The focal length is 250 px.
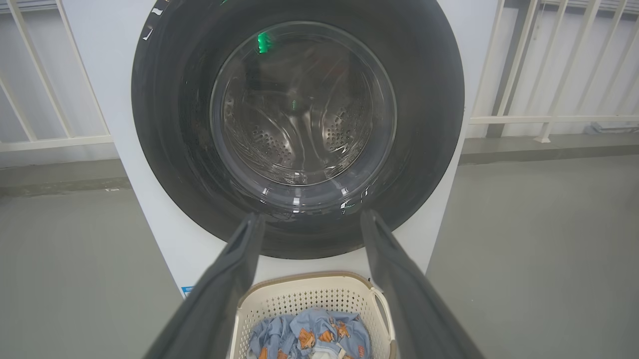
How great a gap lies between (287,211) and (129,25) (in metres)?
0.349

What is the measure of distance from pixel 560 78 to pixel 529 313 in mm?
1222

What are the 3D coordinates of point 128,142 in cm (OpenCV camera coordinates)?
(-28.3, -4.8, 36.6)

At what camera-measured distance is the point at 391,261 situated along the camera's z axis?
82 millimetres

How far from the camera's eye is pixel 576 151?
1277mm

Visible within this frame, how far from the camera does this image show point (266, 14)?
0.303 meters

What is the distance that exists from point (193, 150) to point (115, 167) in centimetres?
108.3

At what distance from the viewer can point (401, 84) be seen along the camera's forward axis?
0.360 metres

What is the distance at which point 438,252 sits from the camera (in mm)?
762

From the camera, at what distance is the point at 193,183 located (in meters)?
0.386

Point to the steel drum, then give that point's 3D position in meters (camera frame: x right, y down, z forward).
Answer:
(299, 129), at (-0.032, -0.080, 0.446)

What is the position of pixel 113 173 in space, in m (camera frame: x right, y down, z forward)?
(-0.924, -0.003, 1.102)

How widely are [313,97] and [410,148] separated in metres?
0.180

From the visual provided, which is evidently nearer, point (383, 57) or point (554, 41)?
point (383, 57)

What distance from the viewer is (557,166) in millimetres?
1279

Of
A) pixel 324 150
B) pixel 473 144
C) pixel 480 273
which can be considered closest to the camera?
pixel 324 150

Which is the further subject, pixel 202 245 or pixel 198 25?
pixel 202 245

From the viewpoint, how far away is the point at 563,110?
1231 millimetres
